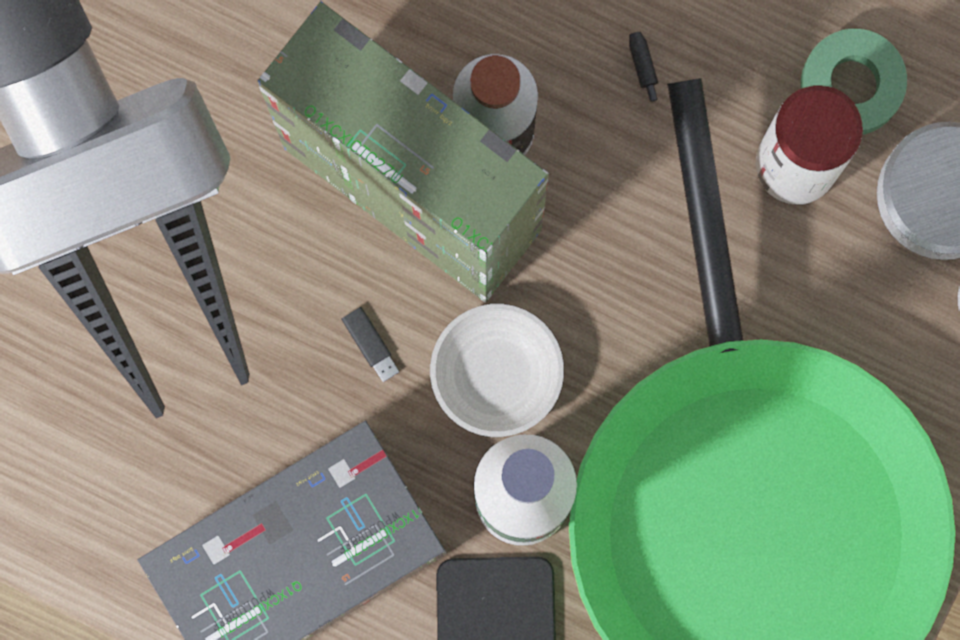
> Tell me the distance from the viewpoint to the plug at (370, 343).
~1.85 m
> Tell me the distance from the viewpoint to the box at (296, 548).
~1.78 m
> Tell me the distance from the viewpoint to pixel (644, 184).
~1.87 m
